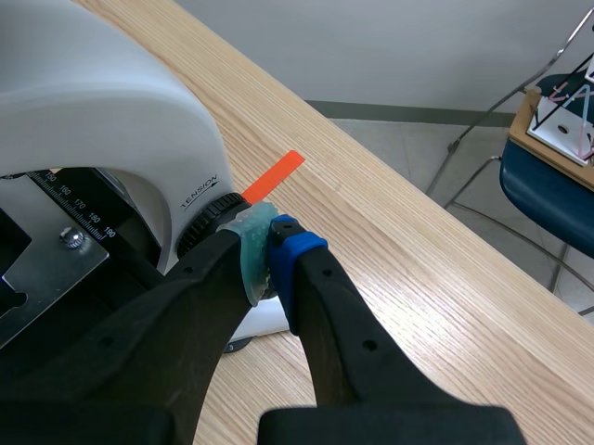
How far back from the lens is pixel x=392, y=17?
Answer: 1067mm.
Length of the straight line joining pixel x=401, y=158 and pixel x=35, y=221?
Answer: 1312mm.
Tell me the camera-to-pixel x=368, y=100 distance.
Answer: 1346mm.
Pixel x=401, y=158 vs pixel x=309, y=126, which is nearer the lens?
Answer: Pixel x=309, y=126.
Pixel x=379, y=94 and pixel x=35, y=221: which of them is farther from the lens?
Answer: Pixel x=379, y=94.
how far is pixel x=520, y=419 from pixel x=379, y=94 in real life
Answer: 1181mm.
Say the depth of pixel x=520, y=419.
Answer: 342mm.
